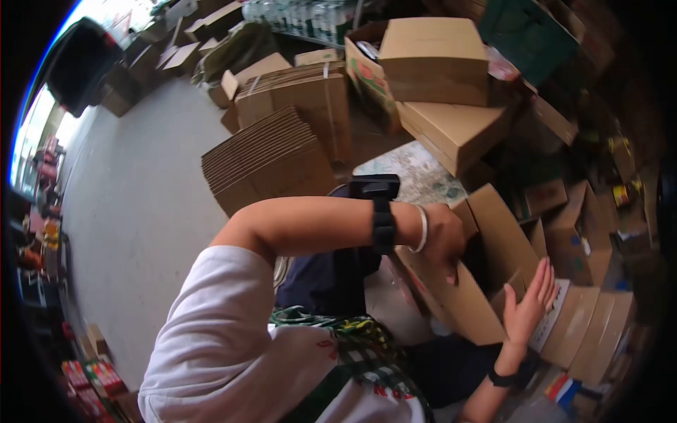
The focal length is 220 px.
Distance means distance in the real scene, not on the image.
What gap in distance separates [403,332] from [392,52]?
92.6 centimetres

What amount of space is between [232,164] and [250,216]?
1.742ft

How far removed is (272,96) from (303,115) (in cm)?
14.1

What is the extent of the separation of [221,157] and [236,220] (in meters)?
0.573

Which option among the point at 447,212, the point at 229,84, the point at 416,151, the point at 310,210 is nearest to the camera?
the point at 310,210

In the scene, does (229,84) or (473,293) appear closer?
(473,293)

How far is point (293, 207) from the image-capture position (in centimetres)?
24.4

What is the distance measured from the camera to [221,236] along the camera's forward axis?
0.222 meters

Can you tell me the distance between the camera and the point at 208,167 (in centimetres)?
66.6

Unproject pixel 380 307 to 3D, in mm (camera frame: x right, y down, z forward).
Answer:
(145, 381, 766)

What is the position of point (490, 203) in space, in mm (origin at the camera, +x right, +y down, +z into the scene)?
(242, -7, 298)

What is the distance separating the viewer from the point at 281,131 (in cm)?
67.5

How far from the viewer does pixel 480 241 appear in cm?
37.4

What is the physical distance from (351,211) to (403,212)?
0.061m

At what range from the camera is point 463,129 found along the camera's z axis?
1.480ft

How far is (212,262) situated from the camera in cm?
18.1

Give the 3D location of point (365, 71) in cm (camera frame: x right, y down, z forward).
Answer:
(8.0, -48.6, 66.3)

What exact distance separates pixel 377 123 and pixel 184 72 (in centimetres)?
156.3

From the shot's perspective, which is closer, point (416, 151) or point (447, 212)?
point (447, 212)

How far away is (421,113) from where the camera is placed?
1.650 ft

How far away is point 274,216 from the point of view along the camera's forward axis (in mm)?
236

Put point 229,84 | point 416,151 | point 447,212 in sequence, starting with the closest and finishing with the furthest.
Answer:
point 447,212, point 416,151, point 229,84
